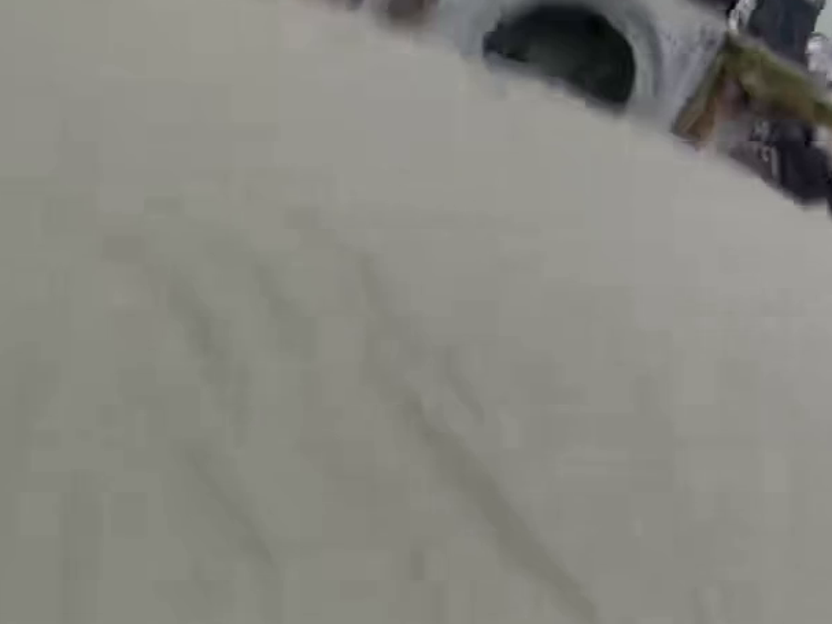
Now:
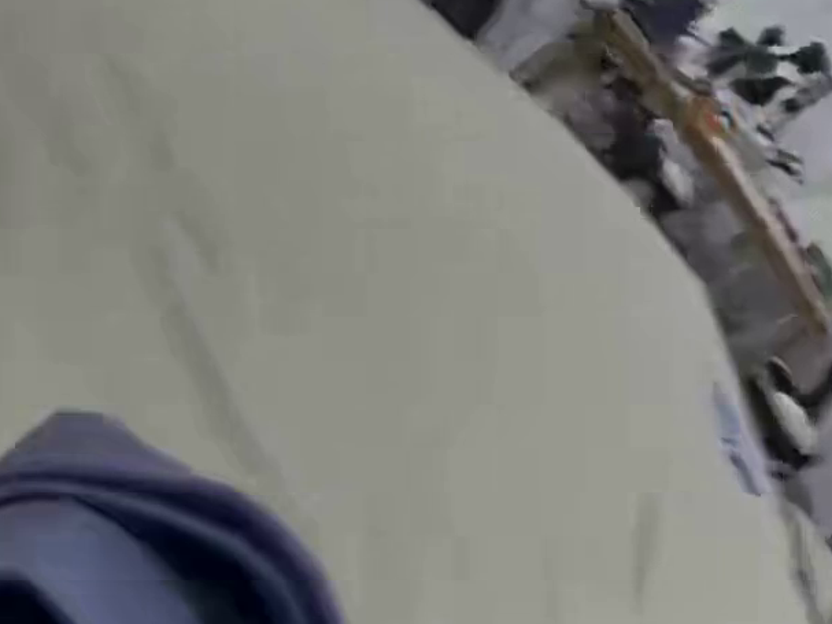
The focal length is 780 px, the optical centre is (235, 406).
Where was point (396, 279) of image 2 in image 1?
[646, 364]
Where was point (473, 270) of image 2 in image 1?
[712, 335]
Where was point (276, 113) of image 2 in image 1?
[481, 232]
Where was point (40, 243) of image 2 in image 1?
[302, 412]
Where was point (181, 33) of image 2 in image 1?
[368, 179]
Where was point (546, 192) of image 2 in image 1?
[748, 238]
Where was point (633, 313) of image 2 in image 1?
out of view
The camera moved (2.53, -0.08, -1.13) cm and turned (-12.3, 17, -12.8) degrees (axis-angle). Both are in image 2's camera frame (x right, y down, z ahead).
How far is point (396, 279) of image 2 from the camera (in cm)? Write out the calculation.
In image 1: (646, 364)
Lens distortion: too large to triangulate
Estimated depth ≈ 55.4 cm
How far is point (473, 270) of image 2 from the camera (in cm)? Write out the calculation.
In image 1: (712, 335)
Lens distortion: too large to triangulate
Estimated depth ≈ 65.3 cm
